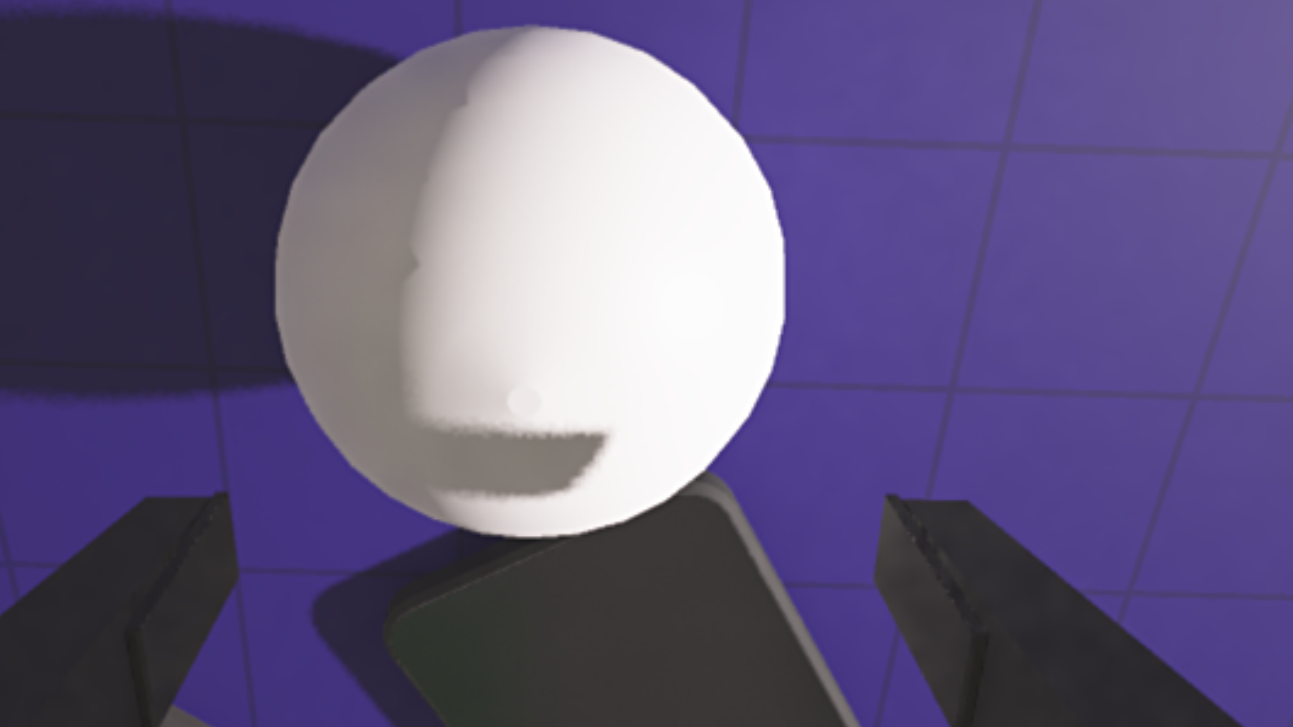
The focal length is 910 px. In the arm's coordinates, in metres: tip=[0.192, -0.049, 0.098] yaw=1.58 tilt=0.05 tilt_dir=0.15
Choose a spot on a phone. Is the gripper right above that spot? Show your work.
Phone: pixel (655, 703)
Where the gripper would land: (555, 462)
Gap right in the picture ≈ 0.020 m
Gap up in the picture ≈ -0.094 m
Picture right, in the arm's axes = (cos(yaw), sin(yaw)) = (cos(1.58), sin(1.58)) = (-0.009, 1.000)
Picture up, in the arm's axes = (-sin(yaw), cos(yaw)) = (-1.000, -0.009)
Move = gap right × picture right + gap up × picture up = 0.020 × (-0.009, 1.000) + (-0.094) × (-1.000, -0.009) = (0.094, 0.021) m
New position = tip + move = (0.192, -0.049) + (0.094, 0.021) = (0.286, -0.028) m
Length of the move = √(0.094² + 0.021²) = 0.096 m
Lined up (within 0.02 m)? 0.096 ≥ 0.02, so no
